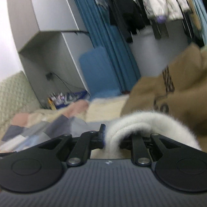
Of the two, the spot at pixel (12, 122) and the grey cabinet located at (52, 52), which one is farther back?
The grey cabinet located at (52, 52).
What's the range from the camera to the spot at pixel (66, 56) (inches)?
Roughly 58.4 in.
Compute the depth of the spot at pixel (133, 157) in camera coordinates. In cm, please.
Roughly 6.1 cm.
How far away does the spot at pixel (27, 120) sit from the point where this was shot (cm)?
Roughly 79.3 cm.
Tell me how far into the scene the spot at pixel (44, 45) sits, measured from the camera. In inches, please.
Roughly 58.6 in.
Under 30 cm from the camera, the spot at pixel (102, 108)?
No.
